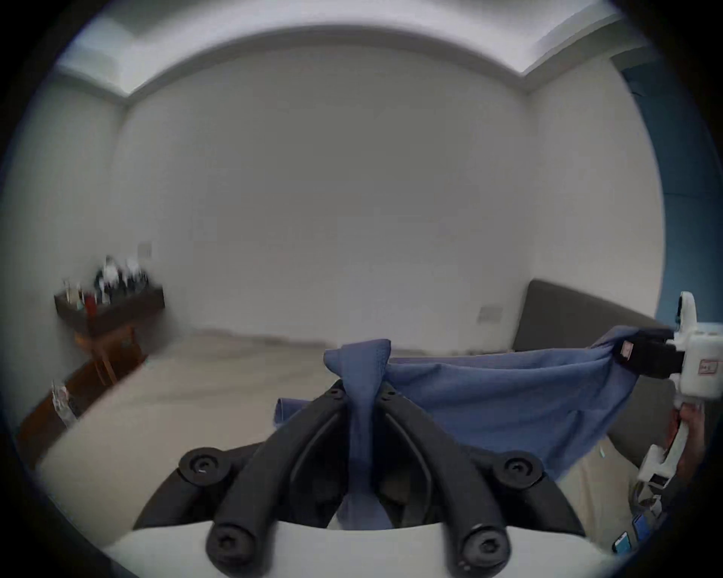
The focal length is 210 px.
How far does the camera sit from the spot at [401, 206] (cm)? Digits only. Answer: 95.5
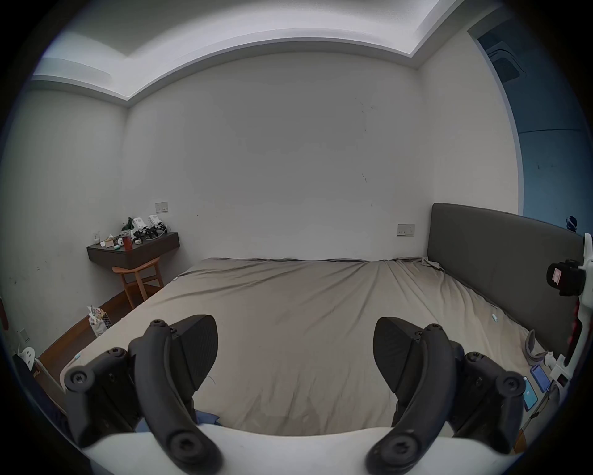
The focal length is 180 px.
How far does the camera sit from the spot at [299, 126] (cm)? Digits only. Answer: 115.4
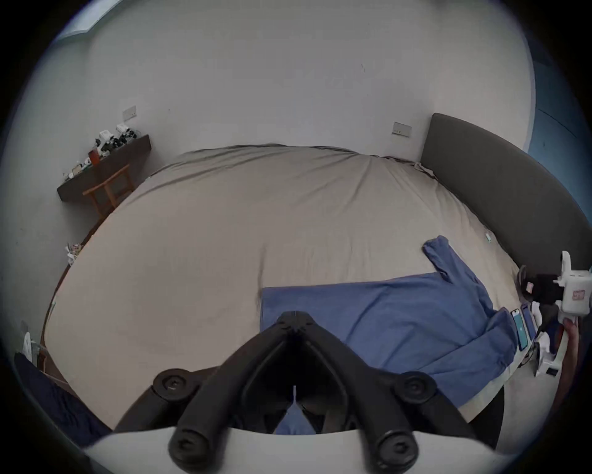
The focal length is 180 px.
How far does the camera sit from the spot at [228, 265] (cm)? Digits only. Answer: 38.6
